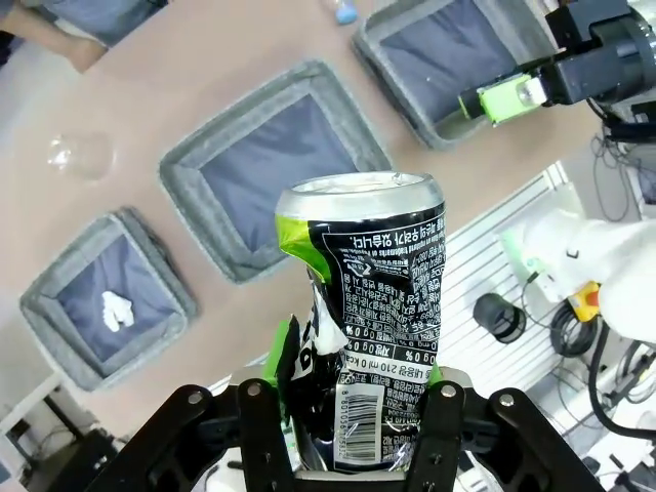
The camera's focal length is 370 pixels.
### Measure how far the spot at (115, 153) and the spot at (413, 363) are from each other. Measure in centimeters.
61.0 centimetres

### At what distance from the camera does the spot at (227, 242) appear, in centimeters?
55.8 centimetres

### At what distance from the camera does the spot at (413, 363) appear, in centimeters?
10.5 centimetres

